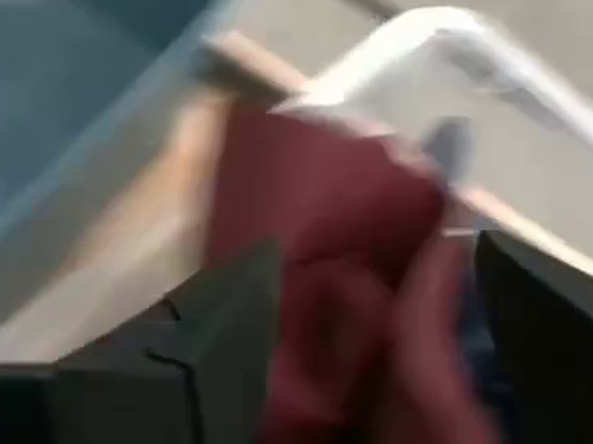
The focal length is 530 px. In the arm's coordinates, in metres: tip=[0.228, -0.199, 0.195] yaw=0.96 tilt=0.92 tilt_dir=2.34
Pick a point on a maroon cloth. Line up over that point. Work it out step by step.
Maroon cloth: at (328, 237)
Spot straight below the gripper: (262, 401)
Gap right in the image ≈ -0.006 m (measured parallel to the ground, though from here the point appears right of the landing spot)
Gap up in the image ≈ 0.020 m
Image right, in the arm's axes = (cos(yaw), sin(yaw)) = (cos(0.96), sin(0.96)) = (0.574, 0.819)
Image up, in the arm's axes = (-sin(yaw), cos(yaw)) = (-0.819, 0.574)
Move = gap right × image right + gap up × image up = -0.006 × (0.574, 0.819) + 0.020 × (-0.819, 0.574) = (-0.020, 0.007) m
Goal = tip + move = (0.228, -0.199) + (-0.020, 0.007) = (0.208, -0.192) m
Length of the move = √((-0.020)² + 0.007²) = 0.021 m
Already lined up (within 0.02 m)? 0.021 ≥ 0.02, so no
